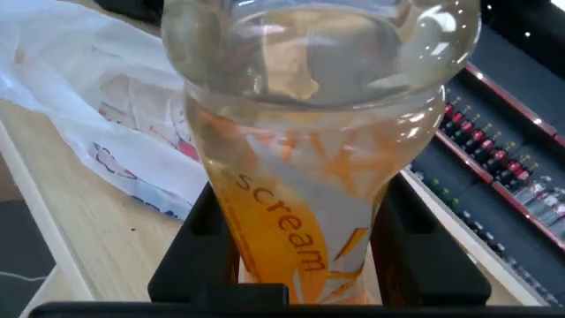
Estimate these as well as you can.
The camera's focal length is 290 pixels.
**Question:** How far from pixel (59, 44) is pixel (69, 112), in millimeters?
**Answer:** Around 113 millimeters.

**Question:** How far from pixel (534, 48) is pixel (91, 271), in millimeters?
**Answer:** Around 2191 millimeters.

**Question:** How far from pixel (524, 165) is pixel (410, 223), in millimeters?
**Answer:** Around 1904 millimeters.

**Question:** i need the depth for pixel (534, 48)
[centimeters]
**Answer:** Around 160.6 centimeters.

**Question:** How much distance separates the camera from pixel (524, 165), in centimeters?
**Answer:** Around 152.8 centimeters.

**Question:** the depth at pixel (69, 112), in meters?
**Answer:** Around 0.241 meters.

